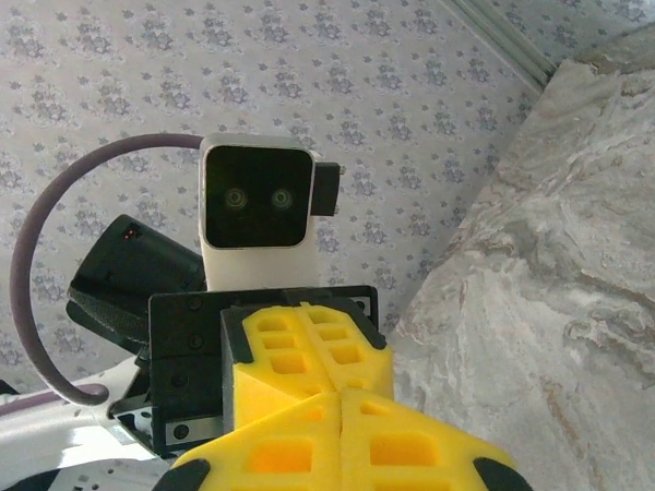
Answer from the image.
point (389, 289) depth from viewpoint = 30.4 in
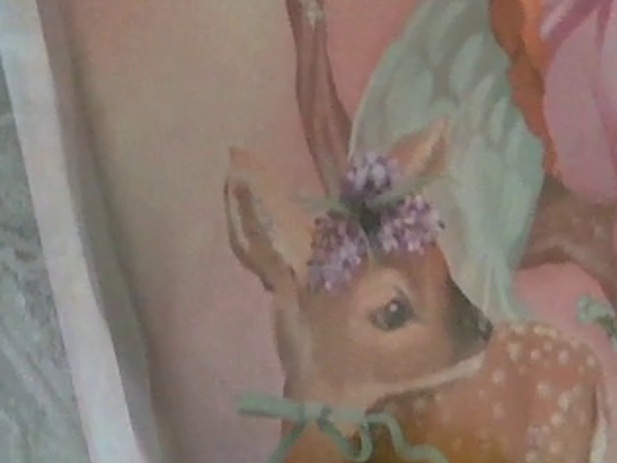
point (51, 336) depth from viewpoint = 6.0 in
